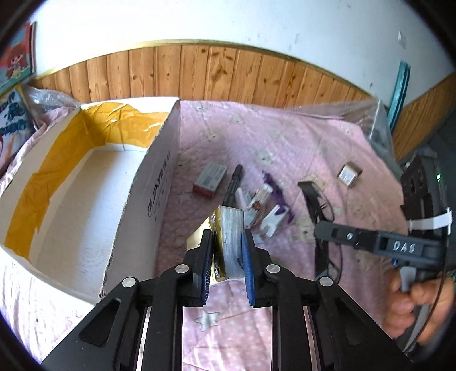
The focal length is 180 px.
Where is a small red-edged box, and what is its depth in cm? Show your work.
Location: (210, 180)
Opposite edges: (199, 173), (219, 183)
Size in the image = sqrt((219 - 199)^2 + (183 - 173)^2) = 22 px
Real size: about 3.8 cm
Depth = focal length * real size / size in the image = 180 * 3.8 / 22 = 31.1 cm
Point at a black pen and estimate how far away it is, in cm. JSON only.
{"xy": [233, 183], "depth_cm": 29.9}
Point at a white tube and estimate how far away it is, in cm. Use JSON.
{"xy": [256, 205], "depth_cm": 24.5}
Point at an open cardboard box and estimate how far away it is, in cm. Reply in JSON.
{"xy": [85, 200], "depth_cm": 23.4}
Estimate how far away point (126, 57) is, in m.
0.396
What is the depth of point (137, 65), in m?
0.432
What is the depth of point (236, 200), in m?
0.274
